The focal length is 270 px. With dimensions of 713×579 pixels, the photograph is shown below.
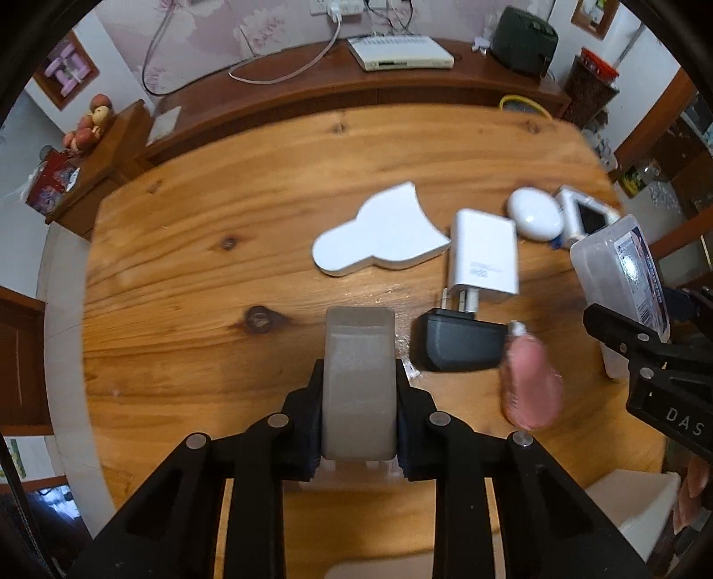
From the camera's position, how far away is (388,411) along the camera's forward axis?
7.7 cm

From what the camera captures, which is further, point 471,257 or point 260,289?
point 260,289

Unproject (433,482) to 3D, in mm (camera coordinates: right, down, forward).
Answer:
(51, 124, 150)

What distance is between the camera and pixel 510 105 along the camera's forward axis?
0.692 metres

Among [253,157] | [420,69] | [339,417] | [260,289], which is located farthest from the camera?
[420,69]

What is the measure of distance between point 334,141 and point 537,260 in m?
0.200

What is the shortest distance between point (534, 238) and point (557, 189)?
0.088 meters

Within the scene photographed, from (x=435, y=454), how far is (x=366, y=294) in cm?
12.7

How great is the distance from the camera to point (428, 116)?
224 mm

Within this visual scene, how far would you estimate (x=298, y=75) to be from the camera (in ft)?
2.110

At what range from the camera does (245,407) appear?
0.542 feet

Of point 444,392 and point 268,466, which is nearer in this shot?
point 268,466

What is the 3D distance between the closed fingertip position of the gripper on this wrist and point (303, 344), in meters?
0.057

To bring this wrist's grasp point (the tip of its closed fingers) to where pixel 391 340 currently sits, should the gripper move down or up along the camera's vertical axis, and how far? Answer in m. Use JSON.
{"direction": "up", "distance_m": 0.021}

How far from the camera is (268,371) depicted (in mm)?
171

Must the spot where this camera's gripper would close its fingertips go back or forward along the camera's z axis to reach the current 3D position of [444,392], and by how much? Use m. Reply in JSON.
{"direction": "forward", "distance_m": 0.035}

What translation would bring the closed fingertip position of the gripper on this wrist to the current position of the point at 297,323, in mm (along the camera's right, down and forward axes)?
(-39, -18, 48)

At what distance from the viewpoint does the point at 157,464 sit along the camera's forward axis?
15.1cm

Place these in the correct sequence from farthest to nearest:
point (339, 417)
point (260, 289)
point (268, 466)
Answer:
1. point (260, 289)
2. point (339, 417)
3. point (268, 466)

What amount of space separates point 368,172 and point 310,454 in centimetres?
20.4

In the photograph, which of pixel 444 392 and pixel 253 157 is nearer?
pixel 444 392

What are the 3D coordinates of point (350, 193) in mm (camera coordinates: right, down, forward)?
(-5, -82, 202)

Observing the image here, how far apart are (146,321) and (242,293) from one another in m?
0.098

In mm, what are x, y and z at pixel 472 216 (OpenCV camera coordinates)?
(77, -55, 167)

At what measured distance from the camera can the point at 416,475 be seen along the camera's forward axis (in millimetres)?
61

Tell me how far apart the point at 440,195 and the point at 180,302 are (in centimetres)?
22.3

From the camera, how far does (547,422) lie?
14.2 centimetres
